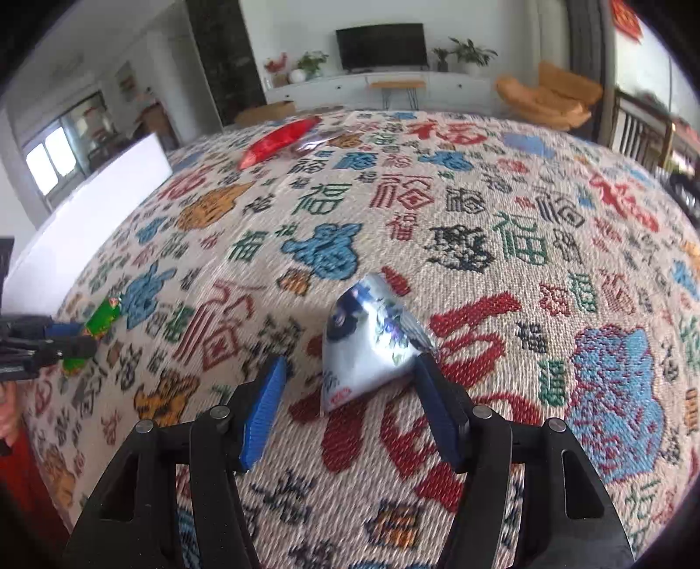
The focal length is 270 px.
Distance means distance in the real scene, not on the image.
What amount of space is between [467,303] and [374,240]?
0.077m

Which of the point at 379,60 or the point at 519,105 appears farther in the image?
the point at 379,60

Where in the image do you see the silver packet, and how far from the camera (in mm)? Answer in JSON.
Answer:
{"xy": [372, 346], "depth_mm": 103}

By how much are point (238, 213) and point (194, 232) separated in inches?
2.02

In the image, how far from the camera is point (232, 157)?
0.377 m

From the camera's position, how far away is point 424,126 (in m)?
0.337

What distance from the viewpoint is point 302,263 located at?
181 mm

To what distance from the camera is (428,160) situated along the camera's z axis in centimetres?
26.0

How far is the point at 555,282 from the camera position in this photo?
5.39 inches

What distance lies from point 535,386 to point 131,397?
0.789 feet

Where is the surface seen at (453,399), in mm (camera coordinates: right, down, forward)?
(35, 36, 79)

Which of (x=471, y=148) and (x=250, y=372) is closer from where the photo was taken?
(x=250, y=372)

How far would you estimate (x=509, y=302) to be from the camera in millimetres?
135

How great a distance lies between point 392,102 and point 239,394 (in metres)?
2.749

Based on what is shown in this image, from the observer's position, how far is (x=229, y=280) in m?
0.183

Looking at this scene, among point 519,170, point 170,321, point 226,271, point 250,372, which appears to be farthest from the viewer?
point 519,170

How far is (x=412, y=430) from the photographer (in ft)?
0.340

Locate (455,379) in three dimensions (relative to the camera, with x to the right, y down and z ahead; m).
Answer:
(0.051, 0.042, 0.116)
